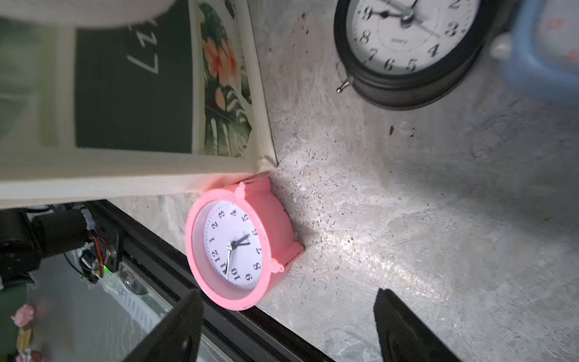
Seen from the camera, the pink alarm clock at column 234, row 252 lies at a depth of 23.0 cm.
The black alarm clock at column 409, row 24 sits 13.7 cm from the camera.
The real-world distance between the spot at column 480, row 244 and the black alarm clock at column 409, row 24 is approximately 14.2 cm.
The spot at column 344, row 259 lies at roughly 20.5 cm from the camera.
The spot at column 144, row 96 is at a depth of 12.5 cm.
